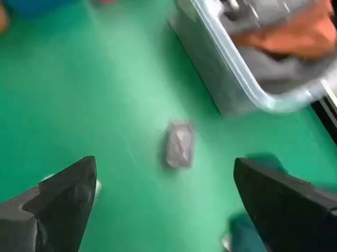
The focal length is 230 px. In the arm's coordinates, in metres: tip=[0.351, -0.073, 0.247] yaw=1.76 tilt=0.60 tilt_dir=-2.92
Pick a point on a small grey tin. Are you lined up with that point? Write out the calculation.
Small grey tin: at (179, 144)
Going straight down, the gripper lands at: (155, 177)
Error right in the image ≈ 0.028 m
Error up in the image ≈ 0.037 m
Image right, in the arm's axes = (cos(yaw), sin(yaw)) = (cos(1.76), sin(1.76)) = (-0.188, 0.982)
Image up, in the arm's axes = (-sin(yaw), cos(yaw)) = (-0.982, -0.188)
Move = error right × image right + error up × image up = 0.028 × (-0.188, 0.982) + 0.037 × (-0.982, -0.188) = (-0.042, 0.021) m
Target = tip + move = (0.351, -0.073) + (-0.042, 0.021) = (0.309, -0.052) m
Distance to move = √((-0.042)² + 0.021²) = 0.047 m
Lined up (within 0.02 m)? 0.047 ≥ 0.02, so no
